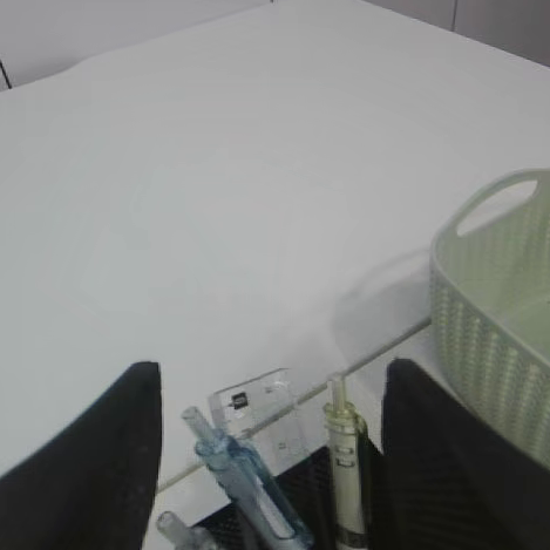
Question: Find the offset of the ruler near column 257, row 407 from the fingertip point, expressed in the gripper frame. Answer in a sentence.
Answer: You'd move 0.4 centimeters left, 4.3 centimeters down and 5.7 centimeters forward.

